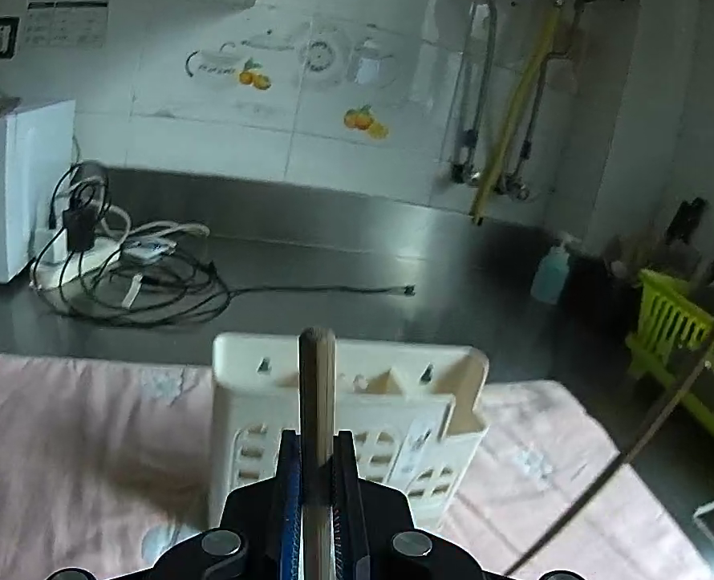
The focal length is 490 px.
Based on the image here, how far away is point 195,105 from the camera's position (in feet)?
2.92

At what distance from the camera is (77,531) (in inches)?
11.05

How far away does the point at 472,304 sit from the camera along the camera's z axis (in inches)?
36.59

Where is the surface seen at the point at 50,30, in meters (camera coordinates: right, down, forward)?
(-0.581, -0.521, 0.733)

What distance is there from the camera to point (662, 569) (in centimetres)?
35.2

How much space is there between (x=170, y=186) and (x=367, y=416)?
0.79 metres

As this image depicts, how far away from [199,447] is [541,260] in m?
0.88

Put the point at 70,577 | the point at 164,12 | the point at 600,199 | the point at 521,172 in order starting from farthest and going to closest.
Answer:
the point at 521,172, the point at 600,199, the point at 164,12, the point at 70,577

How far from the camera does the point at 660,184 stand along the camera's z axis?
1.04m

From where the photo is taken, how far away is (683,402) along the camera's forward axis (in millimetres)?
659

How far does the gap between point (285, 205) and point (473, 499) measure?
2.418 ft

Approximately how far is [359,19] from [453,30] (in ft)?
0.68

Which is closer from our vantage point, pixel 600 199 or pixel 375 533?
pixel 375 533

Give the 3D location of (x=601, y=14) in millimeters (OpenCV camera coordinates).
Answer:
(593, -662, 948)

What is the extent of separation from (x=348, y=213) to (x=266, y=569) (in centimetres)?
99.7

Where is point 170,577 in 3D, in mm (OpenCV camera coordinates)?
(-28, 43, 62)

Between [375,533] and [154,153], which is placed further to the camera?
[154,153]

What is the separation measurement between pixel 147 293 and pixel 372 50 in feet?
2.14

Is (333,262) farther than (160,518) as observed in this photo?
Yes

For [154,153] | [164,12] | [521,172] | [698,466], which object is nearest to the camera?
[698,466]

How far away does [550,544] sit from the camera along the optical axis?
37.3 cm

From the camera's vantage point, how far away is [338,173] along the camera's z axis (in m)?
1.02

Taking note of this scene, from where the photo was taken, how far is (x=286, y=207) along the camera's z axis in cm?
100.4
